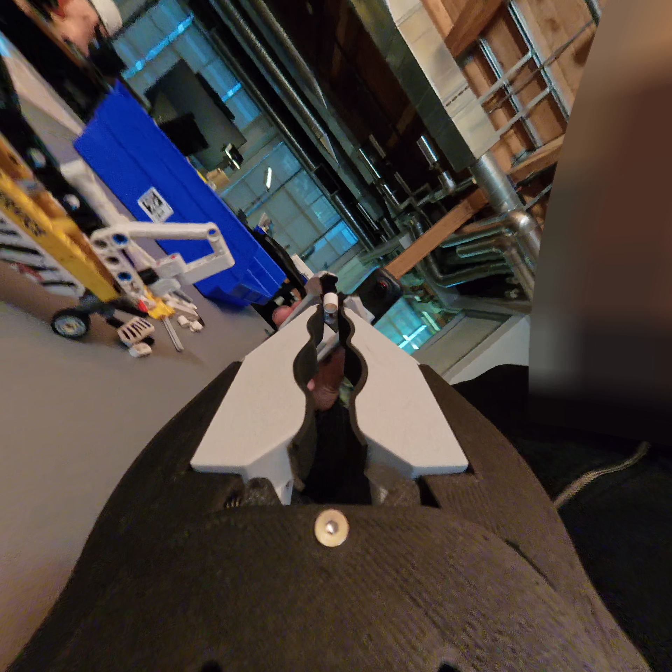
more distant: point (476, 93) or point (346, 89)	point (346, 89)
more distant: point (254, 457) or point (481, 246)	point (481, 246)
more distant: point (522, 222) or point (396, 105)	point (396, 105)
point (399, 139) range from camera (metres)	3.78
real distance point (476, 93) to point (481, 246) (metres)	1.44
